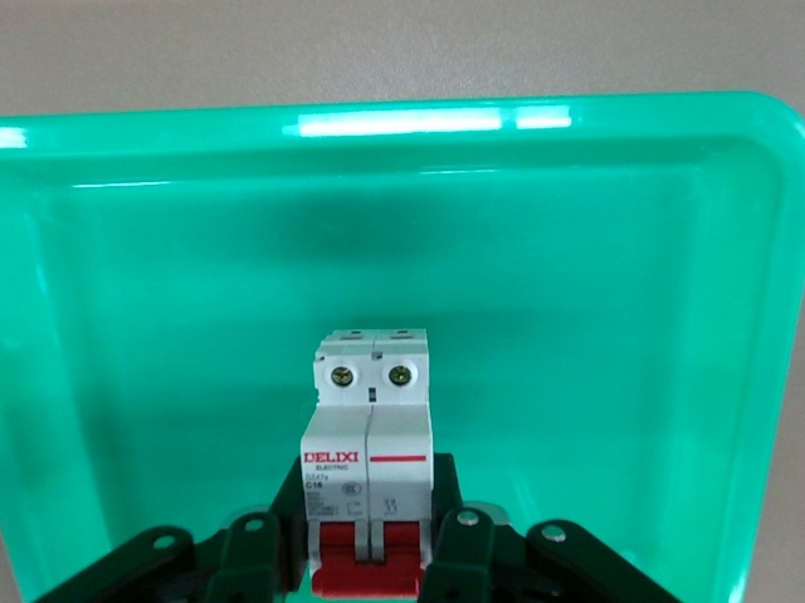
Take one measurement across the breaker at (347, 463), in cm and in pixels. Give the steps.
Physical span ≈ 3.5 cm
Edge pixels: (302, 463), (432, 463)
Span in pixels = 432 - 302 = 130 px
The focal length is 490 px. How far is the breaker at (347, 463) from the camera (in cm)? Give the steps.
Depth = focal length × physical span / span in pixels = 490 × 3.5 / 130 = 13.2 cm
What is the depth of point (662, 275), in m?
0.214
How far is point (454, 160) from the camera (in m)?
0.197
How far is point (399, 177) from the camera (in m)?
0.201
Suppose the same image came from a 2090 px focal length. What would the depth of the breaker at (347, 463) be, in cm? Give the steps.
Depth = focal length × physical span / span in pixels = 2090 × 3.5 / 130 = 56.3 cm
